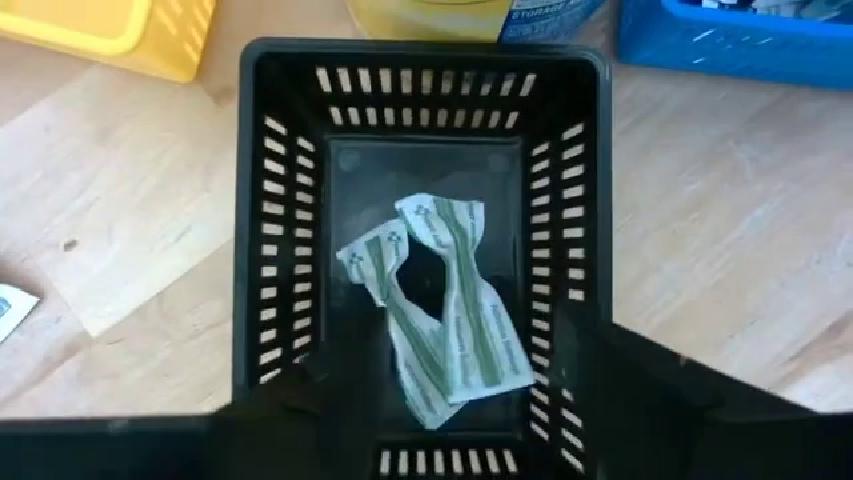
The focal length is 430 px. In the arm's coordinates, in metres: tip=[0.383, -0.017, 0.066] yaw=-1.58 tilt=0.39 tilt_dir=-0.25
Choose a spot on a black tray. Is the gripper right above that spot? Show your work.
Black tray: at (273, 307)
Spot straight below the gripper: (443, 298)
Error right in the picture ~ -0.058 m
Error up in the picture ~ -0.001 m
Picture right, in the arm's axes = (cos(yaw), sin(yaw)) = (cos(-1.58), sin(-1.58)) = (-0.009, -1.000)
Picture up, in the arm's axes = (-sin(yaw), cos(yaw)) = (1.000, -0.009)
Move = error right * picture right + error up * picture up = -0.058 * (-0.009, -1.000) + (-0.001) * (1.000, -0.009) = (0.000, 0.058) m
New position = tip + move = (0.383, -0.017) + (0.000, 0.058) = (0.383, 0.041) m
Distance to move = sqrt(0.000**2 + 0.058**2) = 0.058 m
Lined up (within 0.02 m)? 0.058 >= 0.02, so no
